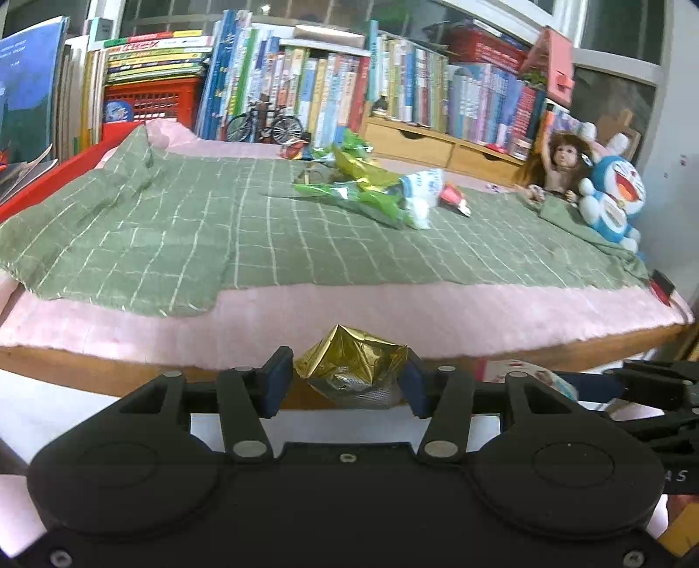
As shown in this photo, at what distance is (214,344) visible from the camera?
187 millimetres

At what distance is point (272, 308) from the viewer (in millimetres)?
223

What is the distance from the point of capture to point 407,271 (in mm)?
300

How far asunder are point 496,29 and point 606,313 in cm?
81.3

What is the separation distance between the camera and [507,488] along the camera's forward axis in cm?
4.4

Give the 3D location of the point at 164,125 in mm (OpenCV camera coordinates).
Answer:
(-363, -300, 534)

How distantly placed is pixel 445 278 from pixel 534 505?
0.907 ft

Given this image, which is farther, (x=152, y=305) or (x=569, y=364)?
(x=569, y=364)

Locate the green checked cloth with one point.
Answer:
(183,244)

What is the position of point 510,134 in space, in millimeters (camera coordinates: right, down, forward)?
(468, -402, 790)

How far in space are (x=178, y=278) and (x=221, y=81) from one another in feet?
1.768

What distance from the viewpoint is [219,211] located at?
32.4 centimetres

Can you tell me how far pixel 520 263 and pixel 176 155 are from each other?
53.2cm

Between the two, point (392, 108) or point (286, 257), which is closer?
point (286, 257)

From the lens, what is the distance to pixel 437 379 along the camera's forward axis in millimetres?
99

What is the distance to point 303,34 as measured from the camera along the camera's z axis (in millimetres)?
577

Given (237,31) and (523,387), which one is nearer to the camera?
(523,387)

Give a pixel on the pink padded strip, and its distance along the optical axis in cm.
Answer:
(392, 310), 25.0 cm

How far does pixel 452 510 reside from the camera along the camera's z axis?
1.70 inches
